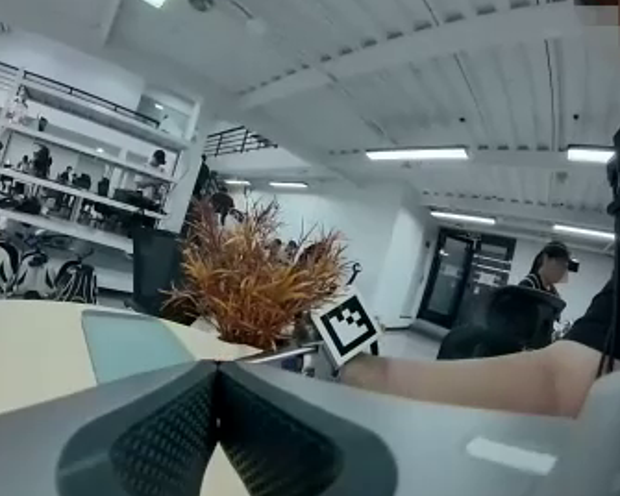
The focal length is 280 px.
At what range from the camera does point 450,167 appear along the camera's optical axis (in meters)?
4.151

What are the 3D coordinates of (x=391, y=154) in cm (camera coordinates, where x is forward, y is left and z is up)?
(337.0, -100.9, 108.9)

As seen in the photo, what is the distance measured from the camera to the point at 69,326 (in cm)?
48.4

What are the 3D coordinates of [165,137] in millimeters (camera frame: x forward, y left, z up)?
(2552, 1485, 1192)

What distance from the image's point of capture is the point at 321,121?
3778 millimetres

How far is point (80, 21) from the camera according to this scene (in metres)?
1.785

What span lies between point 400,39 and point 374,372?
249.4cm

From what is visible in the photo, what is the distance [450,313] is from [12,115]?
7.208m

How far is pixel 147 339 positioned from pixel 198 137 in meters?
3.128

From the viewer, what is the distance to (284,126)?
160.86 inches

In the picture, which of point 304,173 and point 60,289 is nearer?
point 60,289

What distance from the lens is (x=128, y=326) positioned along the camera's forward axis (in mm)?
623

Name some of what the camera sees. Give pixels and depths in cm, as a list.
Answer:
- tray [132, 345]: 54.9 cm

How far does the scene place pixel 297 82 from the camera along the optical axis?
2.739m

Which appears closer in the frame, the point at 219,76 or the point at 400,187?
the point at 219,76

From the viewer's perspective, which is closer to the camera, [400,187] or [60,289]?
[60,289]

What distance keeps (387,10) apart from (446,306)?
17.120 feet

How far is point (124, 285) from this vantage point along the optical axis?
8.527 ft
